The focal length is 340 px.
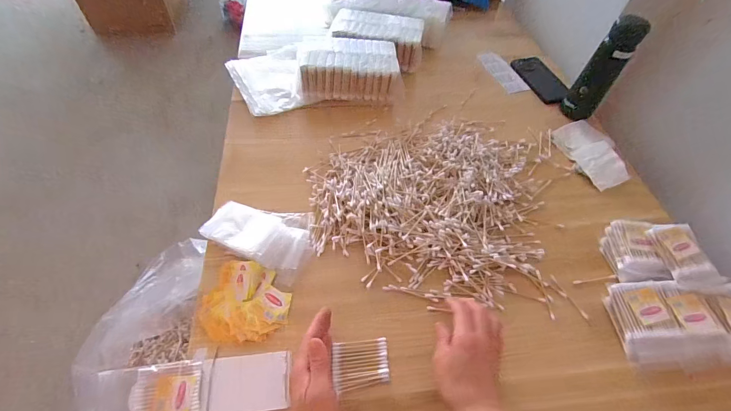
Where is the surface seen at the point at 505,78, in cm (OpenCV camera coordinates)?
(30.7, -27.8, 74.4)

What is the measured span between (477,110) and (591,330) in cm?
43.3

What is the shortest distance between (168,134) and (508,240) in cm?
143.4

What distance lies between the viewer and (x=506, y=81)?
0.738 metres

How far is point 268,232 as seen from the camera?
488 millimetres

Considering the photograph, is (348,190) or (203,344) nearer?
(203,344)

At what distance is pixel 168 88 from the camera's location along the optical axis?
4.933 feet

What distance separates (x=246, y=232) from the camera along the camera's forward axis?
1.600 feet

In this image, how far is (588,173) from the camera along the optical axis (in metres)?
0.572

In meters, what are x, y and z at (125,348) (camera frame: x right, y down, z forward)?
(-0.522, 0.310, 0.740)

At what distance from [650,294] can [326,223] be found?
0.426 meters

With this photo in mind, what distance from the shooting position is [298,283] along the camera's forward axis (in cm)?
46.9

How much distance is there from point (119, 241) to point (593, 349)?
4.629ft

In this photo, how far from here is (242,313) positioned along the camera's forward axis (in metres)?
0.437

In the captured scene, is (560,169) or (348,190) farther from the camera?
(560,169)

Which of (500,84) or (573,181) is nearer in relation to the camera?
(573,181)

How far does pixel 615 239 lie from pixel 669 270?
67mm

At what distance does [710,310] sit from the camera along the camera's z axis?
1.335 feet

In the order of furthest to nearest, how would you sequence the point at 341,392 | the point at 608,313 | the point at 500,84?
the point at 500,84 > the point at 608,313 > the point at 341,392

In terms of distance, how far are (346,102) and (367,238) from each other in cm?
32.5

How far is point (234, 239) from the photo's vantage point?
1.565 feet

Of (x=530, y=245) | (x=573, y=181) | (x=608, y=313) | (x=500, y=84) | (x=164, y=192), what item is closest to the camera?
(x=608, y=313)

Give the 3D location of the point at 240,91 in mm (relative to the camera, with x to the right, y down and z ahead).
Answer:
(-247, -225, 671)
